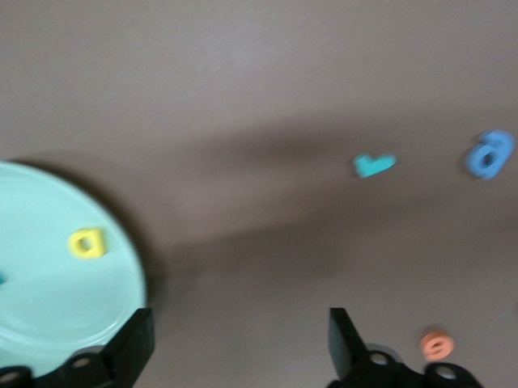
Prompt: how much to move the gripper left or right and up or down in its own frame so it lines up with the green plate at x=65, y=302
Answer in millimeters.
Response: left 159 / down 38

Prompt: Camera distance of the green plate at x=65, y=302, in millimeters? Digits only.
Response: 269

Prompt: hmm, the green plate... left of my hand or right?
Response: left

